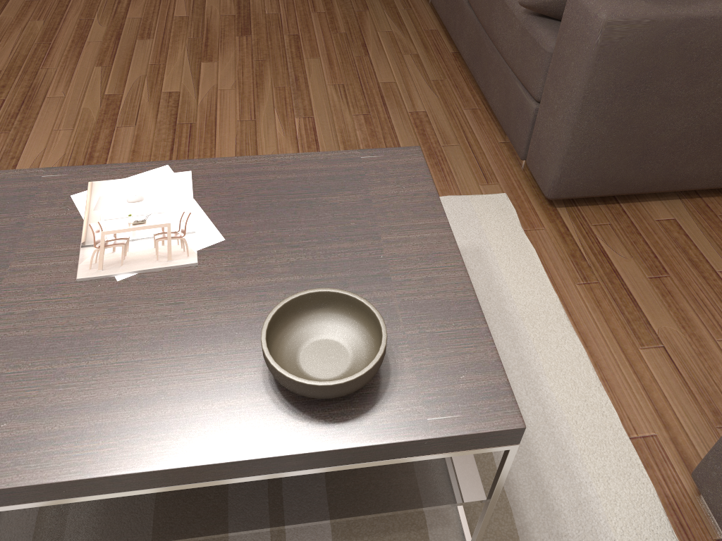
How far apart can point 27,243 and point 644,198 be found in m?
2.14

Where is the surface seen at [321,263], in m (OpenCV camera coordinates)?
(-0.08, -0.02, 1.33)

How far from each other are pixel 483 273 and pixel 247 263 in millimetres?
1020

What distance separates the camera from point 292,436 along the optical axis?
3.39ft

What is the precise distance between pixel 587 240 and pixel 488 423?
54.6 inches

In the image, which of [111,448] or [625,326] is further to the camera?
[625,326]

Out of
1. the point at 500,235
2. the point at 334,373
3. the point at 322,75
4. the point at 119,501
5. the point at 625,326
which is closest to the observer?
the point at 334,373

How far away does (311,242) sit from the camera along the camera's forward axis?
4.50 ft

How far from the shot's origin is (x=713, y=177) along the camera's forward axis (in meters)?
2.34

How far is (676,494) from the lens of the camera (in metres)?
1.57

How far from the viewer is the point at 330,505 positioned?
1.25 m

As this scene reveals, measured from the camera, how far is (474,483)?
1291 mm

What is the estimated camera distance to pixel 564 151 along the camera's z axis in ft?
7.09

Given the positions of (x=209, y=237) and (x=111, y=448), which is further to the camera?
(x=209, y=237)

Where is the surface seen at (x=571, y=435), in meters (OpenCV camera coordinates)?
(0.56, 0.44, 1.67)

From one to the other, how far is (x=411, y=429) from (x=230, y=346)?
368 mm

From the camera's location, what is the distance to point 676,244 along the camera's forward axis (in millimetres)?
2253

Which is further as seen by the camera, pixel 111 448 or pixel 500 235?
pixel 500 235

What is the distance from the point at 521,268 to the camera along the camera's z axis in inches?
83.7

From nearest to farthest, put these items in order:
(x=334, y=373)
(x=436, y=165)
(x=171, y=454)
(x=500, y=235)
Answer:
(x=171, y=454) → (x=334, y=373) → (x=500, y=235) → (x=436, y=165)

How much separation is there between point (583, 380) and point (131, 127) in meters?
2.08

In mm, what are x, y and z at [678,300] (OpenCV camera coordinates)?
(1045, 99, 2057)

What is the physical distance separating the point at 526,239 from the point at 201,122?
1.49 m
